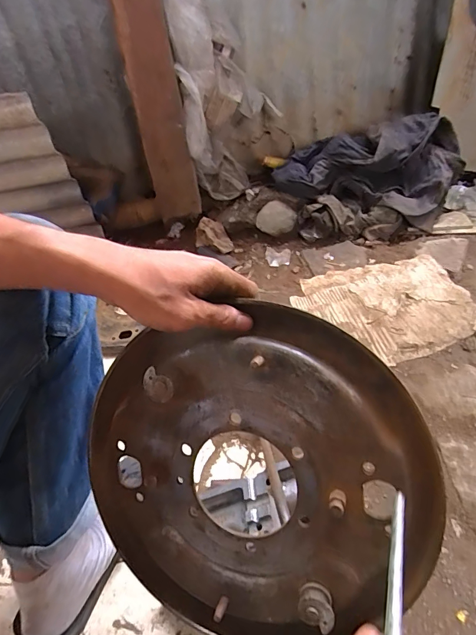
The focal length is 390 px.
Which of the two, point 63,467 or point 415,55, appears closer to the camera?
point 63,467

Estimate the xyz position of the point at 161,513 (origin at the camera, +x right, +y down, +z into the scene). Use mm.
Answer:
(-68, 177, 363)

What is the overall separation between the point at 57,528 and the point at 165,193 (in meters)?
0.879

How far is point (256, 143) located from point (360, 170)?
0.338 metres

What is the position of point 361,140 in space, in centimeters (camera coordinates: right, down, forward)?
(33.2, -47.5, 103.0)

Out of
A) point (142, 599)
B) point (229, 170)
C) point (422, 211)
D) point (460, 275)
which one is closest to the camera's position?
point (142, 599)

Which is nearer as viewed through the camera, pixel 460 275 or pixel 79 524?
pixel 79 524

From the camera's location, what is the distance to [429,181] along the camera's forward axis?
0.976 meters

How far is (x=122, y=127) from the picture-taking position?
1.033 metres

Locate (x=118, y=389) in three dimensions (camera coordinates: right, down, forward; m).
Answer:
(-0.108, 0.065, 0.363)

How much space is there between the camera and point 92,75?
969mm

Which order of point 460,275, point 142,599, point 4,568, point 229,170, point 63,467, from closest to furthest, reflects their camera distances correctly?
point 63,467
point 142,599
point 4,568
point 460,275
point 229,170

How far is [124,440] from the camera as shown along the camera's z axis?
36.8cm

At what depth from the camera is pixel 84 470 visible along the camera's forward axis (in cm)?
41.7

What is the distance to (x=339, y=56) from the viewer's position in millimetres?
1013

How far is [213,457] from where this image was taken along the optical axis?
25.57 inches

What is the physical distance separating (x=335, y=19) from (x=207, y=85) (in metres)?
0.379

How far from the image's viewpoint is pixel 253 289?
0.318 metres

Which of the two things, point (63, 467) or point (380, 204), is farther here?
point (380, 204)

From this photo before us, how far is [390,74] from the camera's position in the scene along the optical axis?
1042 mm

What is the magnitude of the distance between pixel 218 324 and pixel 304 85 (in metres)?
1.000

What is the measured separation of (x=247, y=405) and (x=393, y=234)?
0.829 meters

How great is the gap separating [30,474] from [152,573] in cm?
14.9
